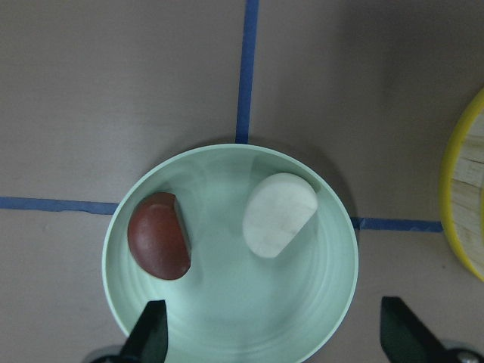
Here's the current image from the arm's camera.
Input: Should the hand be moved left or right to match up with the green bowl seen at (240,306)?
Output: left
Input: depth from camera for the green bowl seen at (240,306)
Measure in cm. A rough figure will do. Leave out the unit.
Output: 30
